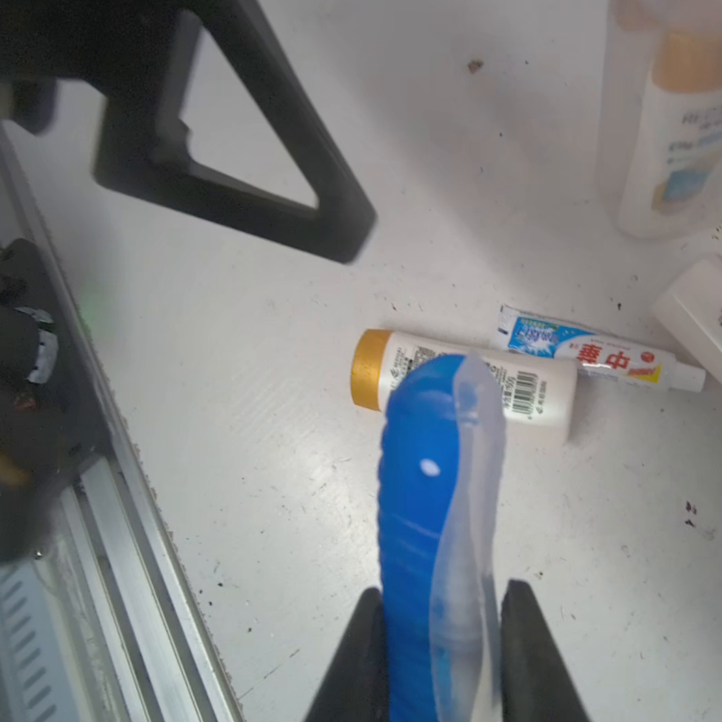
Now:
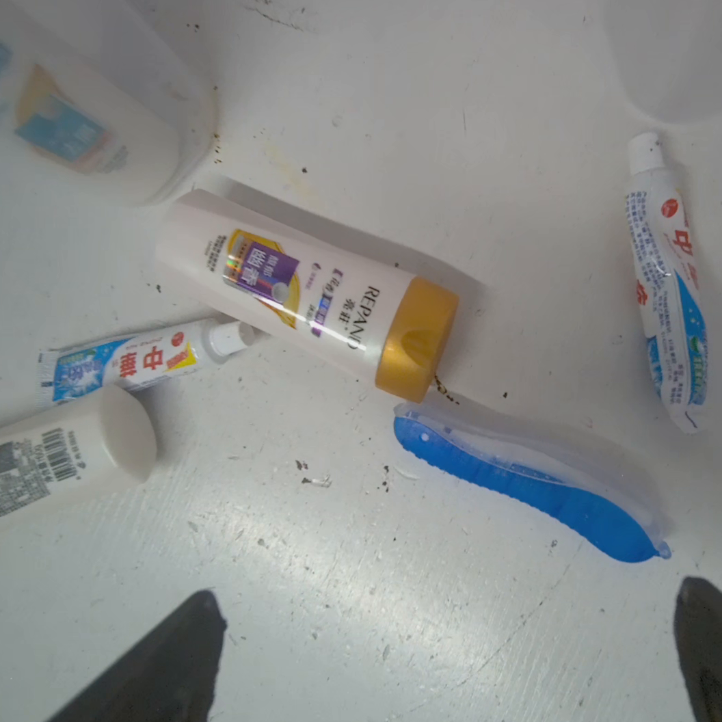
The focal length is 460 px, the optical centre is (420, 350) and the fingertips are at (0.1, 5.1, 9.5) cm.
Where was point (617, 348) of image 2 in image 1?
out of view
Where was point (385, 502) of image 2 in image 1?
out of view
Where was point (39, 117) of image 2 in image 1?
[693, 170]
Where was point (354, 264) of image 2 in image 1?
out of view
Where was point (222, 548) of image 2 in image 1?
[585, 533]
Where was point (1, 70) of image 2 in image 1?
[718, 139]
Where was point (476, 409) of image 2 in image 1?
out of view
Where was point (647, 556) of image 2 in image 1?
out of view
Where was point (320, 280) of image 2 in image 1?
out of view
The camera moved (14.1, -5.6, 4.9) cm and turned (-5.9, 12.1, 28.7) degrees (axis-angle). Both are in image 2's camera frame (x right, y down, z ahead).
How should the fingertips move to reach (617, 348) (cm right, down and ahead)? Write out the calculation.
In image 1: out of view, so can't triangulate
Estimated depth ≈ 17.8 cm
Right of the camera = (x − centre x) × depth / focal length = (617 − 420) × 17.8 / 460 = 7.6 cm
Down from the camera = (y − centre y) × depth / focal length = (348 − 350) × 17.8 / 460 = -0.1 cm
Offset = (right, down, depth) − fingertips = (7.6, -0.1, 17.8) − (0.1, 5.1, 9.5) = (7.5, -5.2, 8.3) cm
Between the fingers? no
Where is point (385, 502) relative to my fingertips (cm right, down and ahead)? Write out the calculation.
In image 1: out of view, so can't triangulate
Estimated depth ≈ 18.6 cm
Right of the camera ≈ -1.4 cm
Down from the camera ≈ 5.8 cm
Offset = (right, down, depth) − fingertips = (-1.4, 5.8, 18.6) − (0.1, 5.1, 9.5) = (-1.5, 0.7, 9.1) cm
Between the fingers? no
